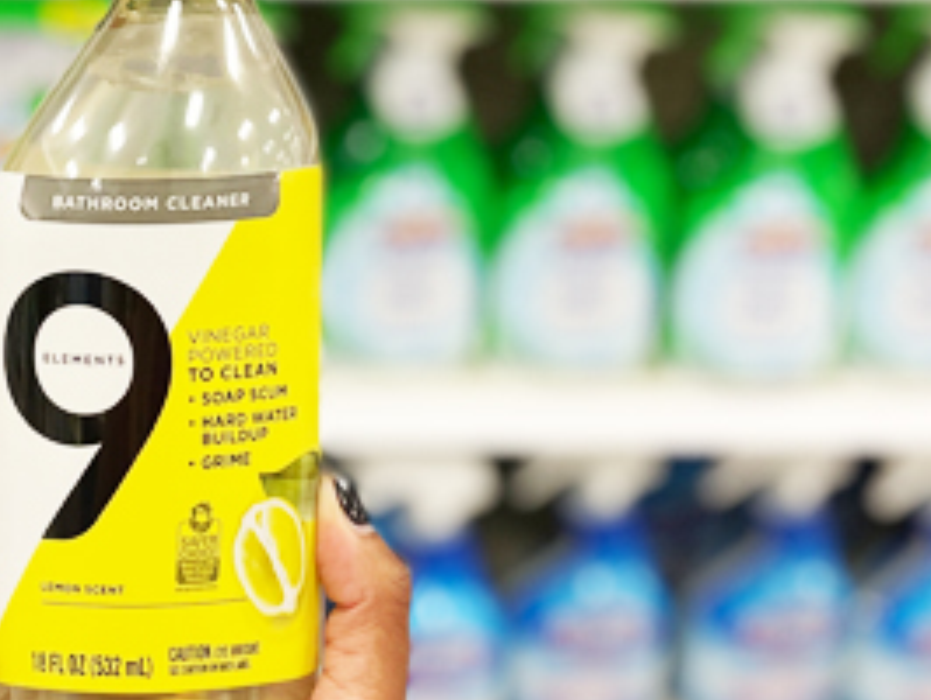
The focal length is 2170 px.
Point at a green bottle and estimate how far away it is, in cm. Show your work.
Pixel: (768, 201)
Edges: (747, 376), (789, 5)
Span in the image = sqrt((789 - 747)^2 + (376 - 5)^2) = 373 px
Physical span: about 27.6 cm
Depth = focal length * physical span / span in the image = 2170 * 27.6 / 373 = 160.6 cm
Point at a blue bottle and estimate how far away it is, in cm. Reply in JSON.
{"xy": [442, 600], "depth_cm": 167.0}
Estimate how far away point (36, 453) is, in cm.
100.3
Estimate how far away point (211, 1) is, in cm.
104.3
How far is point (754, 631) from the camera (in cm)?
171.5
